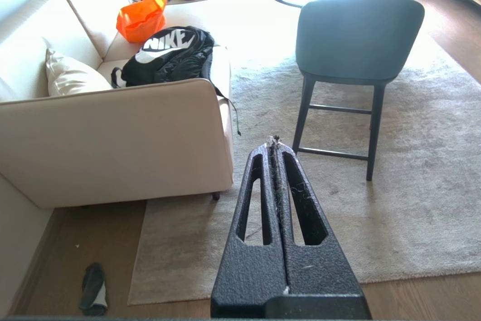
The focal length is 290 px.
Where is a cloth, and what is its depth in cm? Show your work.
Location: (93, 289)
Edges: (81, 287), (106, 290)
Size in pixels = √((106 − 81)² + (290 − 287)²) = 25 px
True size ≈ 9.2 cm
Depth = focal length × true size / size in pixels = 290 × 9.2 / 25 = 106.7 cm
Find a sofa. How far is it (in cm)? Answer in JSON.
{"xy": [106, 140], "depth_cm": 98.2}
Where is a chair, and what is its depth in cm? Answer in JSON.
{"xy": [355, 55], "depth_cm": 97.2}
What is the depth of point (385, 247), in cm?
115.4
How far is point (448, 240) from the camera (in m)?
1.150
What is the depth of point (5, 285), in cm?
106.3
